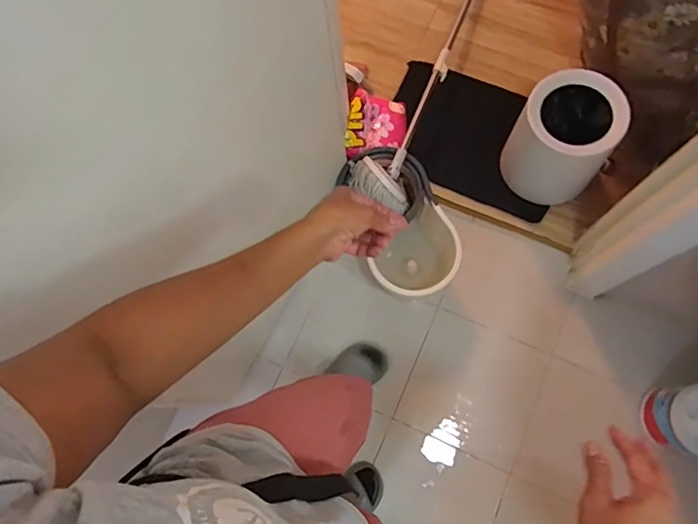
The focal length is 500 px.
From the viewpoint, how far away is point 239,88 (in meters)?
0.695

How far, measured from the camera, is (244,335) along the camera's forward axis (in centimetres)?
122.9

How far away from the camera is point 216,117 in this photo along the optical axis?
26.74 inches

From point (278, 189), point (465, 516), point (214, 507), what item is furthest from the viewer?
point (465, 516)

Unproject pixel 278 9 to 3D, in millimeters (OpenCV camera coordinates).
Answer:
(-98, -353, 695)

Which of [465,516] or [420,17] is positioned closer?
[465,516]

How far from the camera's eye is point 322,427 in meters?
0.626

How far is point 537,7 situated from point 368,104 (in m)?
0.676

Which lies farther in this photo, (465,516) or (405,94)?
(405,94)

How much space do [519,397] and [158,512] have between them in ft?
3.944

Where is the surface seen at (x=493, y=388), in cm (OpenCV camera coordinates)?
(36.8, 32.2, 127.0)

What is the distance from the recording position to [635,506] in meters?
0.376

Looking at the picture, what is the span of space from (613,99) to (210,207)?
0.894 metres

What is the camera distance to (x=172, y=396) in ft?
3.661

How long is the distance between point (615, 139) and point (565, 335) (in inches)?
19.05

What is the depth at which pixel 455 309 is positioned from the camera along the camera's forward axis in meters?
1.270

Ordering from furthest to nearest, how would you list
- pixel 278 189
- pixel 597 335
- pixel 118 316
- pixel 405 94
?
pixel 405 94
pixel 597 335
pixel 278 189
pixel 118 316

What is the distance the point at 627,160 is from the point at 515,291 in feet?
1.463

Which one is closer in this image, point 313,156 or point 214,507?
point 214,507

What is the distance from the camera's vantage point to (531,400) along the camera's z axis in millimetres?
1248

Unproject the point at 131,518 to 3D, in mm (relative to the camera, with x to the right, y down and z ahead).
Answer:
(-81, 95, 185)

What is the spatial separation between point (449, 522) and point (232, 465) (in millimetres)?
876

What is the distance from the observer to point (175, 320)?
376 mm
